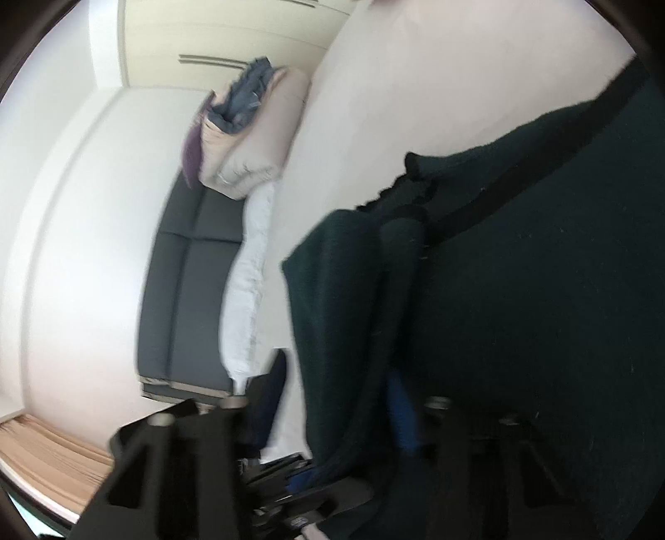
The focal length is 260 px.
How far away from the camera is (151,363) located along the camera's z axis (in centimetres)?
121.7

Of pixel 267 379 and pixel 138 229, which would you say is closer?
pixel 267 379

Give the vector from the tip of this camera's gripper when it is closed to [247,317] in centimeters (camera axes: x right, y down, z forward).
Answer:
(-34.6, 8.3, 85.7)

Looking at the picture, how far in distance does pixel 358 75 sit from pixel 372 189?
30.4 centimetres

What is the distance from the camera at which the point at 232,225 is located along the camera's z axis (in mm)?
1440

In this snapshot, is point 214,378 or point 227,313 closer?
point 227,313

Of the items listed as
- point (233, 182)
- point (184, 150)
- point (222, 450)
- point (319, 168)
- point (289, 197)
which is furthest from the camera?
point (233, 182)

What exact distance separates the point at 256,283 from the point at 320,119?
67.7cm

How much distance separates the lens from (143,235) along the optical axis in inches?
54.64

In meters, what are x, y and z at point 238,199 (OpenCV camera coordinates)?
(-0.586, -0.546, 1.449)

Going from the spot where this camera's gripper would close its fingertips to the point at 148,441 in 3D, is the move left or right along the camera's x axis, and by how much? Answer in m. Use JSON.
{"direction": "left", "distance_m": 0.060}

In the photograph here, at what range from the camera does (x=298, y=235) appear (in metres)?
0.51

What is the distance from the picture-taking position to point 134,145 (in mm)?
1391

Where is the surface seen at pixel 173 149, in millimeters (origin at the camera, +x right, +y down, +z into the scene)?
(-1273, -1102, 1538)

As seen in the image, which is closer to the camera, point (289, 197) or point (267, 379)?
point (267, 379)

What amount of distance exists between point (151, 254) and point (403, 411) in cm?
169.1

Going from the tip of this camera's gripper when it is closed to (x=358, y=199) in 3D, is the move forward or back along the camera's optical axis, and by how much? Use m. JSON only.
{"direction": "forward", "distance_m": 0.137}

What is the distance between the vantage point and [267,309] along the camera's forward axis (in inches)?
28.47

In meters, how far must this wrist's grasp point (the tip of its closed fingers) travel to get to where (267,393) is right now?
0.05

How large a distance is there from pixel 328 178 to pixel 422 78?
0.24 meters

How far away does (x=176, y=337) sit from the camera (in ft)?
4.23

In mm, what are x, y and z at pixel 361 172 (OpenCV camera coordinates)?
(32, -130, 268)

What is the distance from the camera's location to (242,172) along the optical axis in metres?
1.06

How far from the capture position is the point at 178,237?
4.464 feet

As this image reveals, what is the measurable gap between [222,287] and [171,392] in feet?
2.44

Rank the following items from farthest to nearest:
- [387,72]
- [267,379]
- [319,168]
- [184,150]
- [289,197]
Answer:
[184,150]
[289,197]
[319,168]
[387,72]
[267,379]

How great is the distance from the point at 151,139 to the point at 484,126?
2377 millimetres
